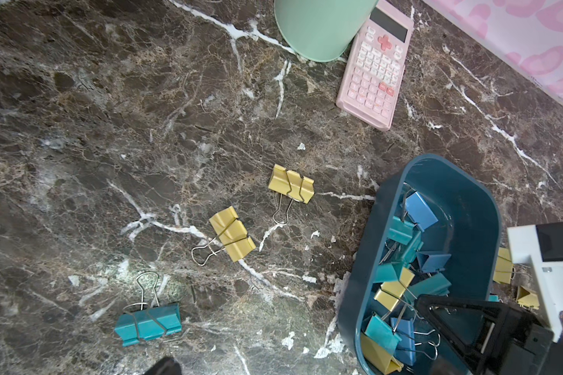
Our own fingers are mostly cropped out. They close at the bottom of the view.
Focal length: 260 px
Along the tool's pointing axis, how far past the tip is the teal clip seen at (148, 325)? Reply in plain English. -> I'd say 110 mm.
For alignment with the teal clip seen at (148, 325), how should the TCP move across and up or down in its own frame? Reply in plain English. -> The in-plane displacement from the gripper axis to the teal clip seen at (148, 325) amounts to 141 mm to the left and 94 mm down.
